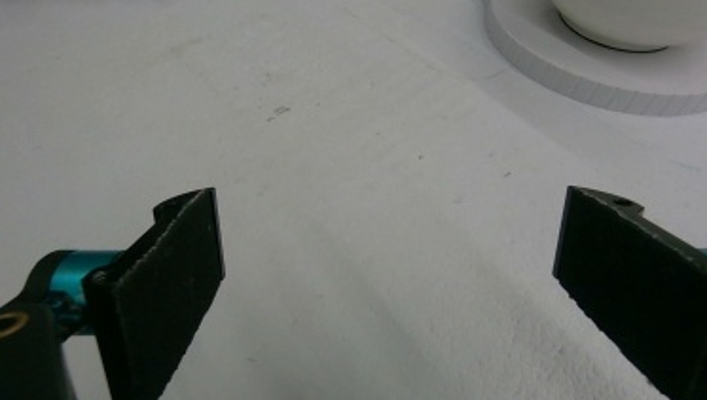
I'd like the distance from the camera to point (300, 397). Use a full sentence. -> Point (300, 397) lies at roughly 5.6 in from the camera.
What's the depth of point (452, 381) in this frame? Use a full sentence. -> From the lens, point (452, 381) is about 5.8 in away.
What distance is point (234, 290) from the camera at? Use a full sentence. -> Relative to the camera, point (234, 290) sits at a depth of 6.5 in.
